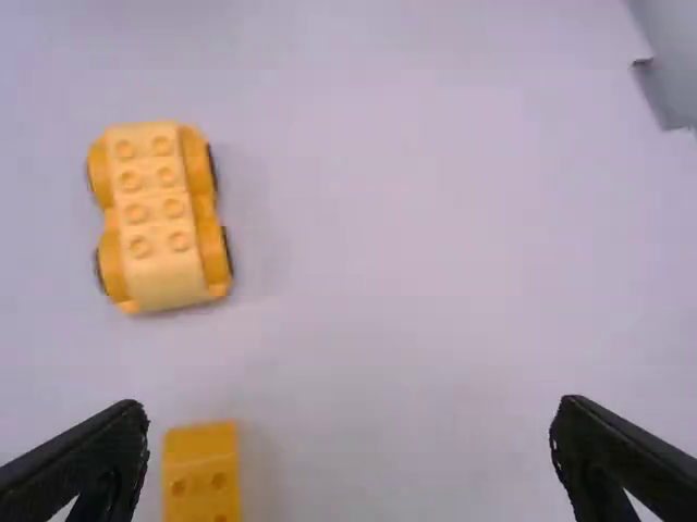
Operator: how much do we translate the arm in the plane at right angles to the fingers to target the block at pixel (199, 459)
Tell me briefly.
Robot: Slide 66 millimeters to the left and 82 millimeters down.
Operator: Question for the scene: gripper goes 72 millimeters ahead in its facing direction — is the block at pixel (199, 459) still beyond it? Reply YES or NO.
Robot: NO
